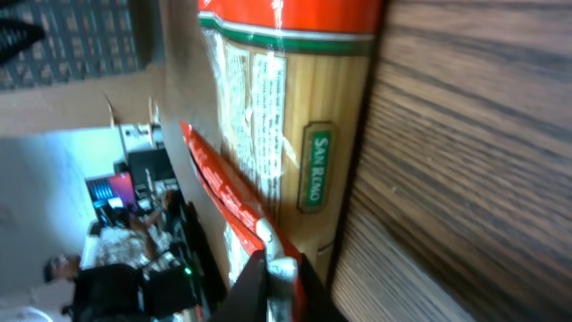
1. I'd like to know which is nearer the camera: the spot at pixel column 64, row 21 or the spot at pixel column 198, row 57.
Going with the spot at pixel column 198, row 57.
2. Find the distance between the spot at pixel column 131, row 302 and the camera.
Estimated at 13.6 inches.
3. the depth at the spot at pixel column 147, row 273?
The camera is 15.7 inches from the spot at pixel column 147, row 273.
4. Tell me if the spot at pixel column 177, row 248 is farther away than the spot at pixel column 389, row 231. Yes or no?
yes
5. How far is the spot at pixel column 131, row 142 from where the picture was taken?
That's 160.2 inches.
6. What is the direct line distance between the spot at pixel column 389, row 231 and the spot at pixel column 64, row 21?
My estimate is 19.3 inches.
